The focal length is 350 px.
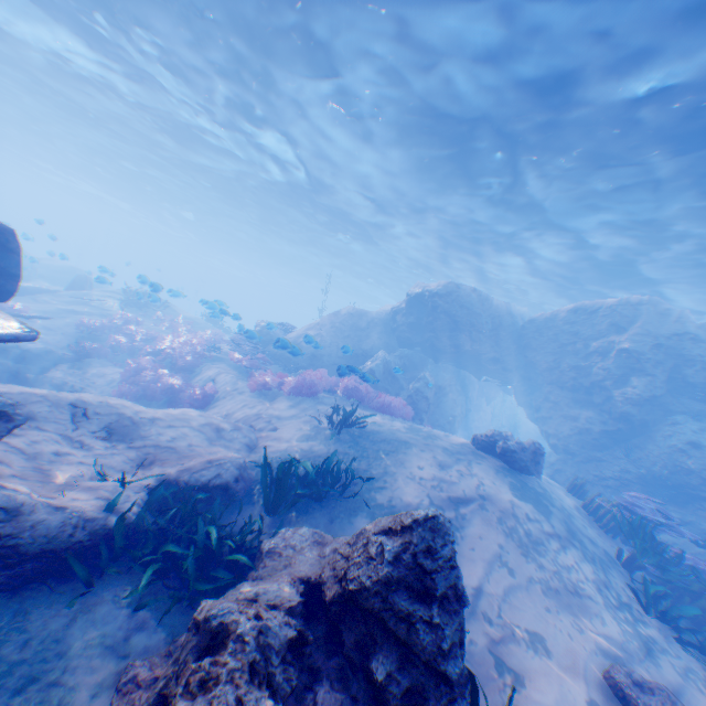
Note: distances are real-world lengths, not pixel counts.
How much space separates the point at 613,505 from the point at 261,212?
29.9 metres

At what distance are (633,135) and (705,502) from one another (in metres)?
11.7

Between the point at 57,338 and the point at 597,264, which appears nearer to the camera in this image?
the point at 57,338

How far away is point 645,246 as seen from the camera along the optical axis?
15867mm

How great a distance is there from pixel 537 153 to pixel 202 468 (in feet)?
48.1

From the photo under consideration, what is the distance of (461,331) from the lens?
17000 mm

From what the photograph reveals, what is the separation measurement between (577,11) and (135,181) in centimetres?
3833

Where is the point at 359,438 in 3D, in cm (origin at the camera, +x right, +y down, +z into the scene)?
(16, 226, 935)

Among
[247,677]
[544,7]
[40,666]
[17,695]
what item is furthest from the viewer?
[544,7]

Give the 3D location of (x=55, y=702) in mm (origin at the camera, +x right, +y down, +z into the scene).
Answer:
(-2395, 2813, 2844)

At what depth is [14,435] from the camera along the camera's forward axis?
217 inches

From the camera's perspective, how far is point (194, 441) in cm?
765

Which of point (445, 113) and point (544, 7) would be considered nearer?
point (544, 7)

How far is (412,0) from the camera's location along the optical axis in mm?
9172

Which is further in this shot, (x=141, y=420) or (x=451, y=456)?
(x=451, y=456)

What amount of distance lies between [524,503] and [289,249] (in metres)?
36.3

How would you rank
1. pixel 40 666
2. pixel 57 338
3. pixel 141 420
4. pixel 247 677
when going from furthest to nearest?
1. pixel 57 338
2. pixel 141 420
3. pixel 40 666
4. pixel 247 677

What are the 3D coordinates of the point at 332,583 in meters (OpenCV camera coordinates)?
(-0.19, 2.17, 3.33)

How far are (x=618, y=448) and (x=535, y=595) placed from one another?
33.3 feet

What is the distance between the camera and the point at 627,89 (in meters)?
9.46

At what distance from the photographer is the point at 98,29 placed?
14.6 meters

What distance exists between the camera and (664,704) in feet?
14.6

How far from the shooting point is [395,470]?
8047mm
